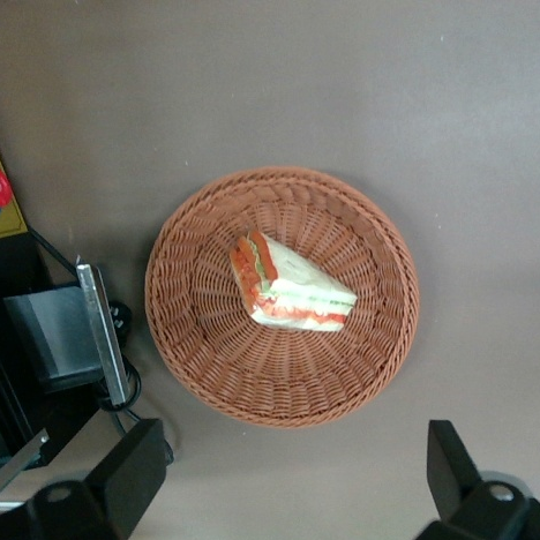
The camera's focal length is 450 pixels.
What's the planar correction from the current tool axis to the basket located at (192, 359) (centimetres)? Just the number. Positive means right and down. -14.7, 9.2
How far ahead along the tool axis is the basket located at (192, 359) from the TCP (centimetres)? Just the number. 33.8
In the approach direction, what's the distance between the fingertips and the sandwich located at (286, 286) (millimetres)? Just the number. 239
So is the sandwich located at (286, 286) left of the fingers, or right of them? left
